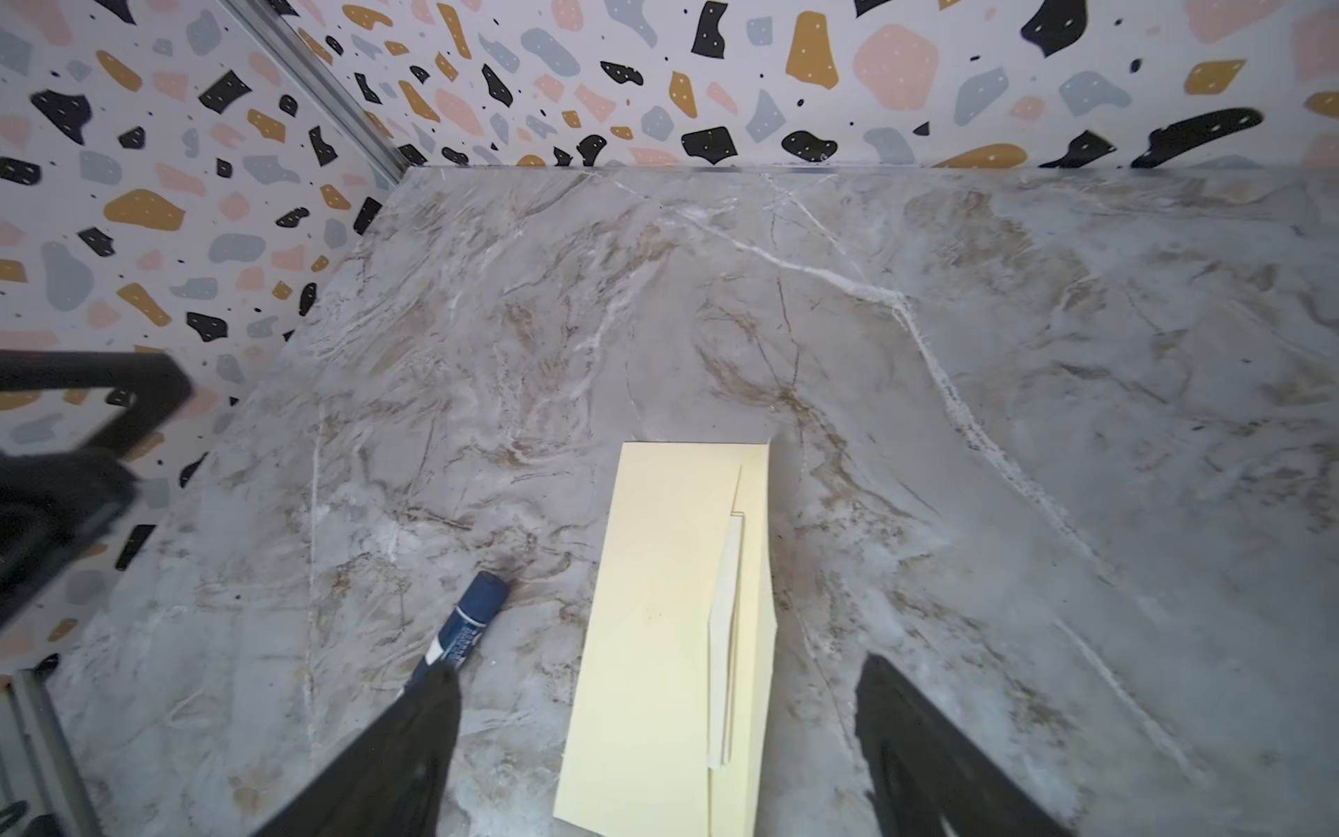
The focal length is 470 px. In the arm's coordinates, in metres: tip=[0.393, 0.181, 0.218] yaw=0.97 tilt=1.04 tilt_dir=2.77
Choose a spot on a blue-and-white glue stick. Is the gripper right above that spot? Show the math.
Blue-and-white glue stick: at (485, 594)
Where the gripper would land: (786, 698)
Offset right in the image: about -0.194 m
Offset up in the image: about 0.061 m
Image right, in the arm's axes = (cos(yaw), sin(yaw)) = (cos(0.97), sin(0.97)) = (0.565, 0.825)
Image up, in the arm's axes = (-sin(yaw), cos(yaw)) = (-0.825, 0.565)
Move = offset right * image right + offset up * image up = -0.194 * (0.565, 0.825) + 0.061 * (-0.825, 0.565) = (-0.160, -0.126) m
New position = tip + move = (0.393, 0.181) + (-0.160, -0.126) = (0.233, 0.055) m
Length of the move = sqrt((-0.160)^2 + (-0.126)^2) = 0.204 m
Lined up (within 0.02 m)? 0.204 >= 0.02, so no
